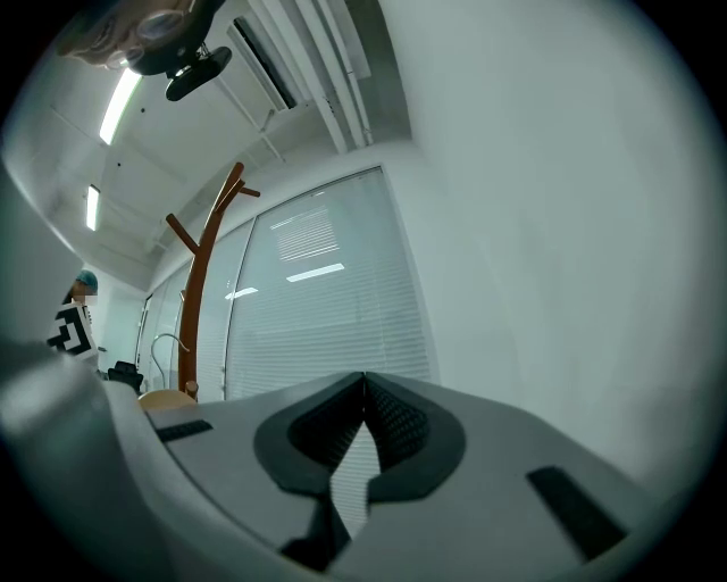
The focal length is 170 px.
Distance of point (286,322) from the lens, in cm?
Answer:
74.6cm.
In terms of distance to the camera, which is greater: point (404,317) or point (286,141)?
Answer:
Point (286,141).
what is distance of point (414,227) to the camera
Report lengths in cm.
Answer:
76.0cm.
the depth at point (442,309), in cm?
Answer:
58.5cm.
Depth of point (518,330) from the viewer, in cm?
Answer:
44.5cm.
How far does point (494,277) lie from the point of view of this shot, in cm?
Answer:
56.2cm.
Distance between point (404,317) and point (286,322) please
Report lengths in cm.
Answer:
52.5cm.
